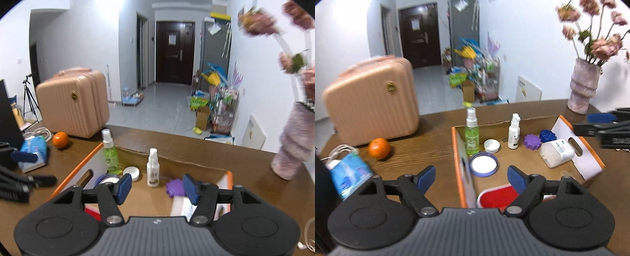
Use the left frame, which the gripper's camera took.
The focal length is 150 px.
The camera sees the white spray bottle @ (153,171) at a depth of 30 centimeters.
Width-wise, the white spray bottle @ (153,171) comes in at 3 centimeters.
